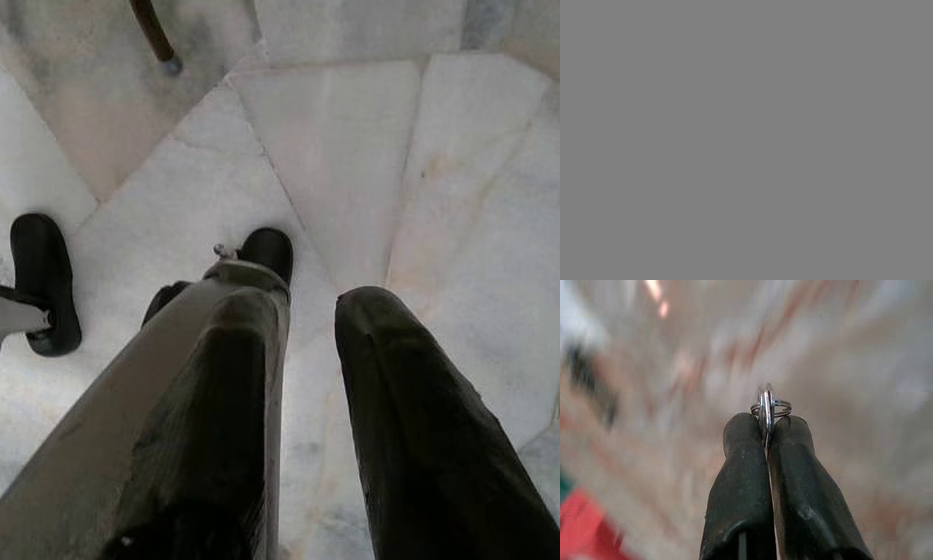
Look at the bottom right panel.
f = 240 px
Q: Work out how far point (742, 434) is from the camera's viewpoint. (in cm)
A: Depth: 8.0 centimeters.
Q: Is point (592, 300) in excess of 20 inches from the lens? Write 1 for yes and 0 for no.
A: 0
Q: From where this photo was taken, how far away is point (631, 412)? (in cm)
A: I'd say 26.6 centimeters.
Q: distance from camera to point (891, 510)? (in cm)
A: Maybe 24.6 centimeters.
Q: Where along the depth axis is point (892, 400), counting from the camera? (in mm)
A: Approximately 179 millimeters.
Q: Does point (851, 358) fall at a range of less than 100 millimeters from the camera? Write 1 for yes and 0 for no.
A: 0
